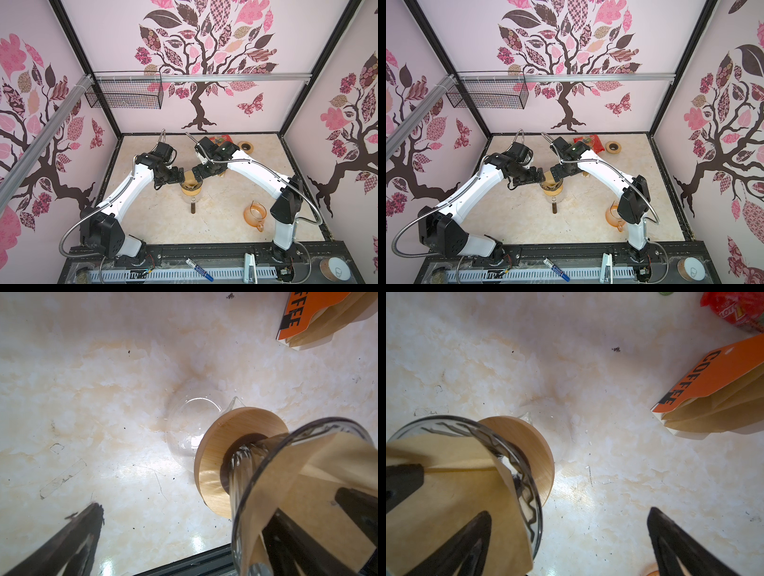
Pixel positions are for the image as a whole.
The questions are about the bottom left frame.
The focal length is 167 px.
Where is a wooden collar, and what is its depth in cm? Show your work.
Pixel: (236, 434)
Opposite edges: (203, 499), (262, 409)
Size in pixels = √((262 - 203)² + (499 - 409)²) = 108 px
Real size ≈ 8.9 cm
Depth = focal length × real size / size in pixels = 167 × 8.9 / 108 = 13.8 cm
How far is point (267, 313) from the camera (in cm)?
26.3
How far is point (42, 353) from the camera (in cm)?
19.1
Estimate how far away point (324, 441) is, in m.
0.088
